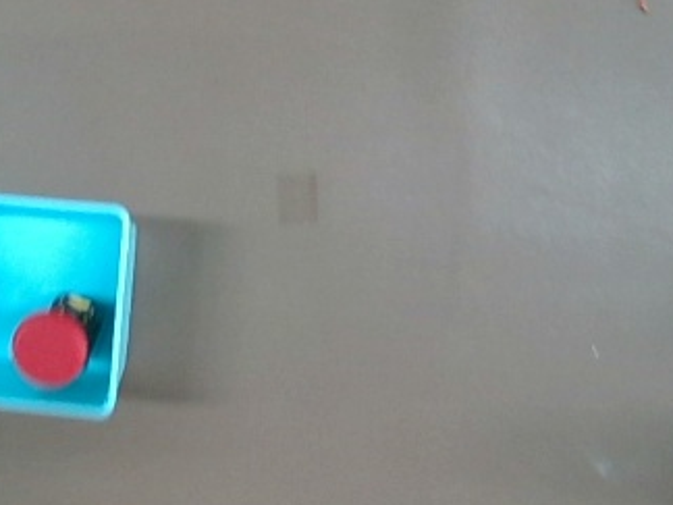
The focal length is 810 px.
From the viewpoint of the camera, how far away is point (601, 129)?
0.49m

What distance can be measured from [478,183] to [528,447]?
0.528ft

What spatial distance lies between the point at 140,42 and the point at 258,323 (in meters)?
0.18

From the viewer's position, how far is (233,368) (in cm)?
47.7

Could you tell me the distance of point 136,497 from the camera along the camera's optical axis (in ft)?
1.56

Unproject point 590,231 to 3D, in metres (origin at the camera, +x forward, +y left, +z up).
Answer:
(0.493, -0.148, 0.012)

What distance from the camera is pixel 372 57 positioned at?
1.556 ft

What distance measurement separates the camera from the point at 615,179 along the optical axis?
1.617ft

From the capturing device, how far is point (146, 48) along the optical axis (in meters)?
0.46

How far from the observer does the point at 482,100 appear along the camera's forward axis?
1.582 feet

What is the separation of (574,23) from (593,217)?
11.3 centimetres

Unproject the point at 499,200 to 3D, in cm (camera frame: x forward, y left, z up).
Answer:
(48.7, -9.4, 3.0)

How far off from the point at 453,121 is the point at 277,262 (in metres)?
0.13

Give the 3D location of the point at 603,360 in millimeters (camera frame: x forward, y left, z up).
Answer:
(499, -157, -64)

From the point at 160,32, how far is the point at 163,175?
83 mm

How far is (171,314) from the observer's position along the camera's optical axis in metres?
0.47

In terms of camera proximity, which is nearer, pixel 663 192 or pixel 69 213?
pixel 69 213

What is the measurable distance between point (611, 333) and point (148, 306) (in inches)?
10.85

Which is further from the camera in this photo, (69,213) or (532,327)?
(532,327)

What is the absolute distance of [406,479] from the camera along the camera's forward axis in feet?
1.61
